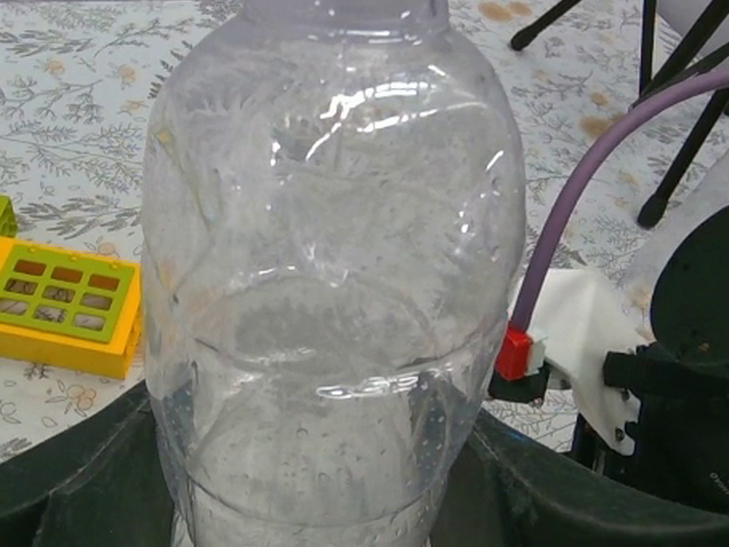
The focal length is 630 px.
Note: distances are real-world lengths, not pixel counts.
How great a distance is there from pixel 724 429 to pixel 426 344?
21.8 cm

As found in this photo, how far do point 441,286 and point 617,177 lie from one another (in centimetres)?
59.2

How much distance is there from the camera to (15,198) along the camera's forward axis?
41.8 centimetres

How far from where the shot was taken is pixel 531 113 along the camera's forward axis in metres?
0.642

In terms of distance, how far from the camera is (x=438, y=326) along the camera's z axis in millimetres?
74

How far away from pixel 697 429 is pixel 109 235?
360 millimetres

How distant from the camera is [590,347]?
0.844ft

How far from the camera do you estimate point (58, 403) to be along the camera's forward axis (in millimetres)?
341

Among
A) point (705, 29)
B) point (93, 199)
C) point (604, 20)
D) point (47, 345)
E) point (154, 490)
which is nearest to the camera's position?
point (154, 490)

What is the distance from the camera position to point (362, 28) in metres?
0.071

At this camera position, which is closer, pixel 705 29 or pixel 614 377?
pixel 614 377

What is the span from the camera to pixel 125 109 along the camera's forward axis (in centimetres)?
50.0

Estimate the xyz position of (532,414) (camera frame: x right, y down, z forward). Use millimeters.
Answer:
(111, 94, 424)

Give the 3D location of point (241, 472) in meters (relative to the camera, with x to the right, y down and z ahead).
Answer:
(-0.016, 0.026, 0.079)

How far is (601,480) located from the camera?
0.286 feet

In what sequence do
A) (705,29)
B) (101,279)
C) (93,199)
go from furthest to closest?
(705,29)
(93,199)
(101,279)

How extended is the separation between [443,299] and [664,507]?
3.6 cm

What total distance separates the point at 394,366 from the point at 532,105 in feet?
2.062

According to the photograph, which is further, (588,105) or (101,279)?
(588,105)

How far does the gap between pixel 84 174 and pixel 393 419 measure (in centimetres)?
43.6

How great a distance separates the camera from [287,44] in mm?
72

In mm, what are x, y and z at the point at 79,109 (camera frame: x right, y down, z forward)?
(-226, -130, 486)

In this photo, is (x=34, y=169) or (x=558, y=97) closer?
(x=34, y=169)
